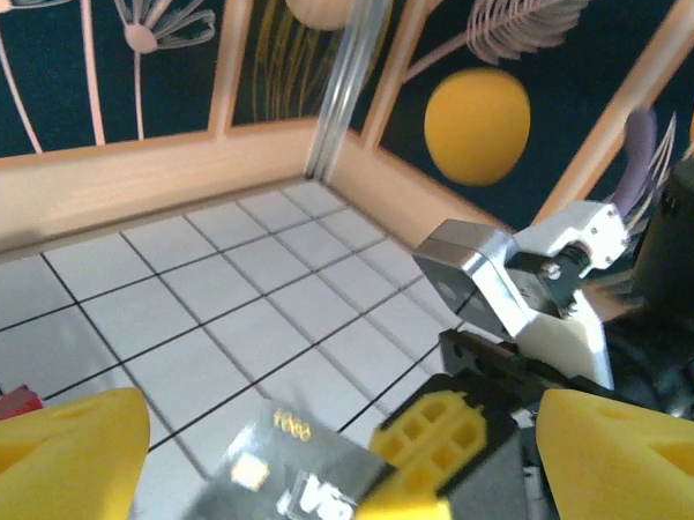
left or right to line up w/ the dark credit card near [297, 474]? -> Left.
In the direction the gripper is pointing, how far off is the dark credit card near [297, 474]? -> 1.6 in.
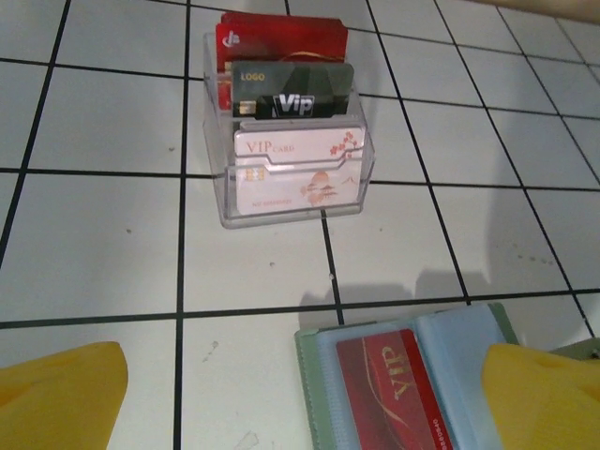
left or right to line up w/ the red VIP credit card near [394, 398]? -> Right.
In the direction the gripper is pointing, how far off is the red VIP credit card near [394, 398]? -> 3.0 in.
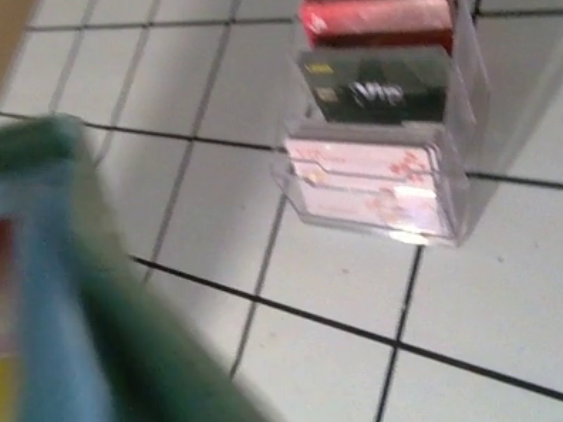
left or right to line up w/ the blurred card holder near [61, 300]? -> Left.
